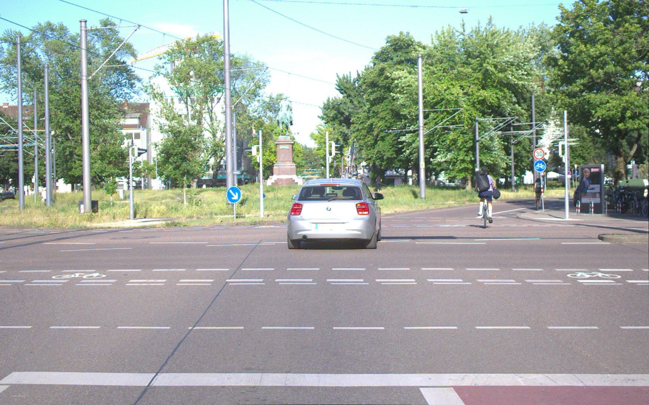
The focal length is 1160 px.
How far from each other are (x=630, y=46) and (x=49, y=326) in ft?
152

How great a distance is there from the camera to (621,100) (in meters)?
52.6

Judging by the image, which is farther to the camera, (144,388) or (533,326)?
(533,326)

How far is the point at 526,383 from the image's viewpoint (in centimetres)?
856

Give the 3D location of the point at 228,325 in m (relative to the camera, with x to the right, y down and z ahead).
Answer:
(-0.95, 1.28, 11.72)

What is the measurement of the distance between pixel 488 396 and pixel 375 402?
84 cm

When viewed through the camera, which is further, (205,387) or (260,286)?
(260,286)

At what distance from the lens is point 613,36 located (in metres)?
54.2

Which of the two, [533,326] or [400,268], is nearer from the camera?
[533,326]

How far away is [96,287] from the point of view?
15417 mm

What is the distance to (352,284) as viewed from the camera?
51.3 ft

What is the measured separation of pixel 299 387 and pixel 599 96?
4825 centimetres

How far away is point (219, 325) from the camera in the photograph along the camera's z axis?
460 inches

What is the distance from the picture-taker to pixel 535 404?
7.82 meters

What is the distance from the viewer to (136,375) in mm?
8770

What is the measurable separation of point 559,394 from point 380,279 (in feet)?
26.8

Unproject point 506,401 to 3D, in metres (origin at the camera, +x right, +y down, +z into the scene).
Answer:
(1.25, 1.37, 7.85)

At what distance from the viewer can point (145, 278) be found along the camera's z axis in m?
16.6

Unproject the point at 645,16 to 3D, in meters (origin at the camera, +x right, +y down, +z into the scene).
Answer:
(15.26, -8.55, 54.73)

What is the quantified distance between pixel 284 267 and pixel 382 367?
9.31 meters

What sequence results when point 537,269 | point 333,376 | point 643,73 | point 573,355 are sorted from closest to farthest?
point 333,376 < point 573,355 < point 537,269 < point 643,73

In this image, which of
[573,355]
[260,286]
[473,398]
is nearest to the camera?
[473,398]

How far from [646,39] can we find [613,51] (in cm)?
157
